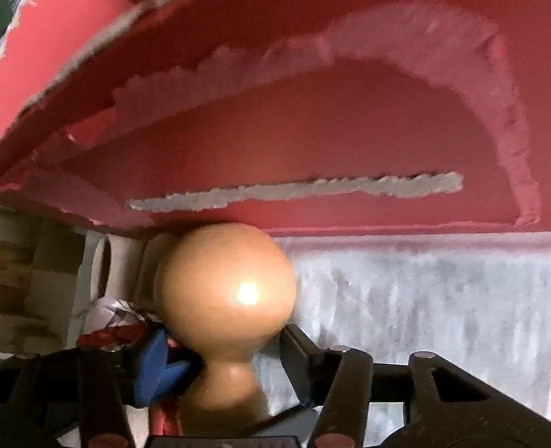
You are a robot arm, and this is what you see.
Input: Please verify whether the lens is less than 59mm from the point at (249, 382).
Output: No.
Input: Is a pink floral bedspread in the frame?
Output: No.
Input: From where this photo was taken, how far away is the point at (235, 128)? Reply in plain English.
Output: Estimated at 77mm.
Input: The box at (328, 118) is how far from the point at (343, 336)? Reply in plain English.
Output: That's roughly 108mm.
